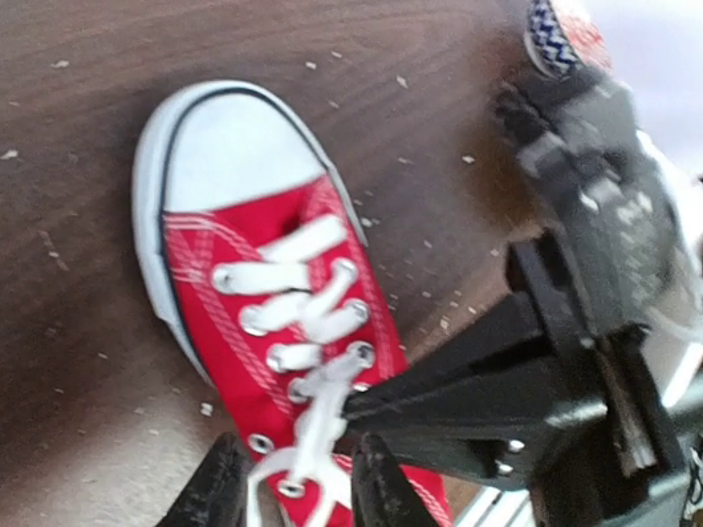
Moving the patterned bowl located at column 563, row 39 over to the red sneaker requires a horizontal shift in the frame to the left.
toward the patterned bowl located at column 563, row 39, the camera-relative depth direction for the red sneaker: farther
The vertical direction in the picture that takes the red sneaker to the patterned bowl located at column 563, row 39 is up.
